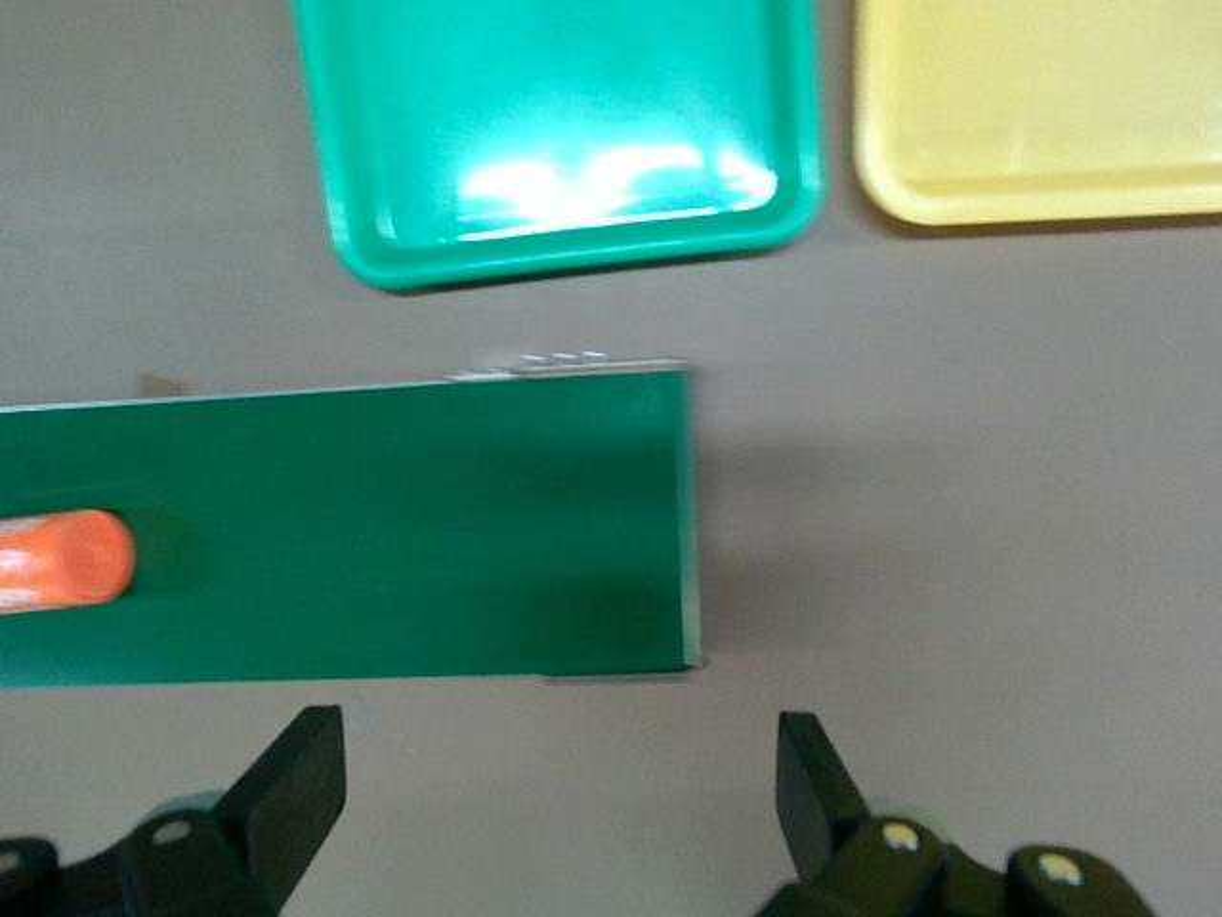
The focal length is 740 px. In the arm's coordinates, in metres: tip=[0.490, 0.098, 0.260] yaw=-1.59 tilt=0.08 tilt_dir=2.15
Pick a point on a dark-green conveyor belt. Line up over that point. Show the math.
Dark-green conveyor belt: at (384, 518)
Going straight down, the gripper lands at: (616, 518)
Error right in the image ≈ -0.114 m
Error up in the image ≈ 0.002 m
Image right, in the arm's axes = (cos(yaw), sin(yaw)) = (cos(-1.59), sin(-1.59)) = (-0.019, -1.000)
Image up, in the arm's axes = (-sin(yaw), cos(yaw)) = (1.000, -0.019)
Move = error right × image right + error up × image up = -0.114 × (-0.019, -1.000) + 0.002 × (1.000, -0.019) = (0.004, 0.114) m
New position = tip + move = (0.490, 0.098) + (0.004, 0.114) = (0.494, 0.212) m
Length of the move = √(0.004² + 0.114²) = 0.114 m
Lined up before moving (within 0.02 m)? 0.114 ≥ 0.02, so no
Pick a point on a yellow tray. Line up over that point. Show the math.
Yellow tray: at (1041, 115)
Going straight down, the gripper lands at: (616, 518)
Error right in the image ≈ 0.217 m
Error up in the image ≈ 0.196 m
Image right, in the arm's axes = (cos(yaw), sin(yaw)) = (cos(-1.59), sin(-1.59)) = (-0.019, -1.000)
Image up, in the arm's axes = (-sin(yaw), cos(yaw)) = (1.000, -0.019)
Move = error right × image right + error up × image up = 0.217 × (-0.019, -1.000) + 0.196 × (1.000, -0.019) = (0.192, -0.221) m
New position = tip + move = (0.490, 0.098) + (0.192, -0.221) = (0.682, -0.123) m
Length of the move = √(0.192² + (-0.221)²) = 0.293 m
Lined up before moving (within 0.02 m)? 0.293 ≥ 0.02, so no
